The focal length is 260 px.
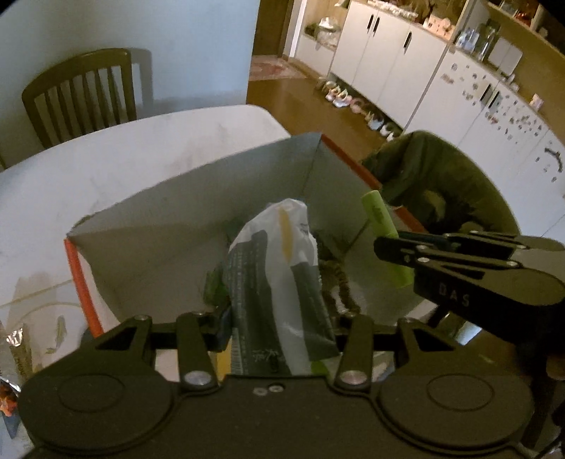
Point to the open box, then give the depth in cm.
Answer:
(197,198), 23.9 cm

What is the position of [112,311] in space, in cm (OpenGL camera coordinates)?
(-14.7, -6.3, -19.5)

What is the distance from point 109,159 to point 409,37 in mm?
1994

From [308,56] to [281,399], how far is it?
298.6 centimetres

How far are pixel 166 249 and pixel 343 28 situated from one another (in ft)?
8.140

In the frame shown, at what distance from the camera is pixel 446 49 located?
42.62 inches

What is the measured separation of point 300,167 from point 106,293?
0.834 ft

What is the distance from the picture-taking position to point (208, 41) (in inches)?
33.58

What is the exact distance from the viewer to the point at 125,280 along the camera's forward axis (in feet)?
0.813

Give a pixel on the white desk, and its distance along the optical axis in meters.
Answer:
(106, 152), 0.351 meters

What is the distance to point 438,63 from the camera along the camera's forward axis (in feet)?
3.887

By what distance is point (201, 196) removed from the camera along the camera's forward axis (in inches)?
9.47

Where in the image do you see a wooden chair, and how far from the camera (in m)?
(81, 95), 0.678 m

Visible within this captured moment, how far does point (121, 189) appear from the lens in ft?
1.044

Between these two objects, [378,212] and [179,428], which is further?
[378,212]

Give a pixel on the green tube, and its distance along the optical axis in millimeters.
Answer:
(383, 226), 191 millimeters

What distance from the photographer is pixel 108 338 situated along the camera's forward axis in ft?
0.249

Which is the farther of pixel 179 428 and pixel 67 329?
pixel 67 329

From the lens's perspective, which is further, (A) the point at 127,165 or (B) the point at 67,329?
(A) the point at 127,165

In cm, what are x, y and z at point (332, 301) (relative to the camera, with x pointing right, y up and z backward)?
(5.5, -6.1, -25.6)

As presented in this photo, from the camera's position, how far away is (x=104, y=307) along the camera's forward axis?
177 mm
